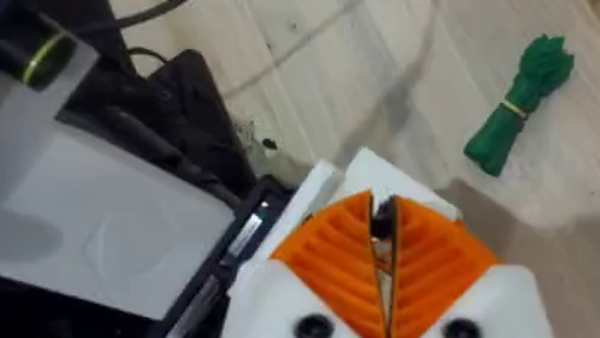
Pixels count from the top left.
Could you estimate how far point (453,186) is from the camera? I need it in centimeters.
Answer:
~38.6 cm
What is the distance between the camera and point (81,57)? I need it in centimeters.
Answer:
~18.5 cm
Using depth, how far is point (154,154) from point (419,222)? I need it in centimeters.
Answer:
~16.3 cm
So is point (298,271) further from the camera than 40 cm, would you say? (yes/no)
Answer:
no
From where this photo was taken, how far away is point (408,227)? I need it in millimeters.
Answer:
~170 mm
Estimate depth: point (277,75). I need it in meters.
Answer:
~0.463 m
